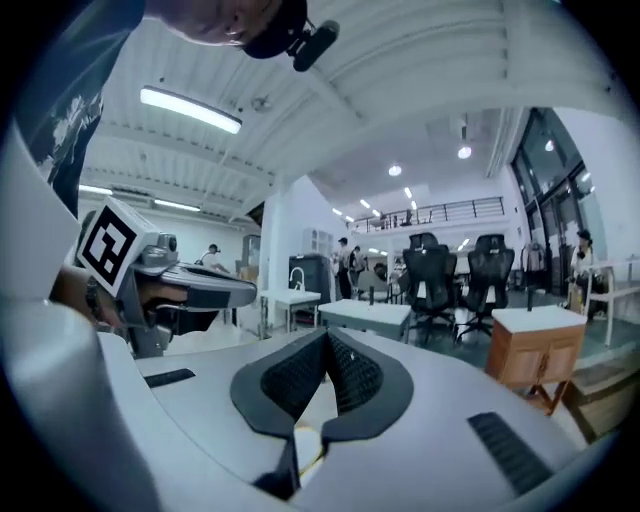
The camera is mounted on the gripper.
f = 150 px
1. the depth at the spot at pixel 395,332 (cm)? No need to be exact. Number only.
86
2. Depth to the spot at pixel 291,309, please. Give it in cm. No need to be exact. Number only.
150
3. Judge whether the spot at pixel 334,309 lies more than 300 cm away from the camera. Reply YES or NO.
NO.
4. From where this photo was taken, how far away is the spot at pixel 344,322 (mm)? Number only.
1113
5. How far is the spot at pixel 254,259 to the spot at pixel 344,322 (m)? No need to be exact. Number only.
3.19
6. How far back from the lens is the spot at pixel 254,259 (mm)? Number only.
3590
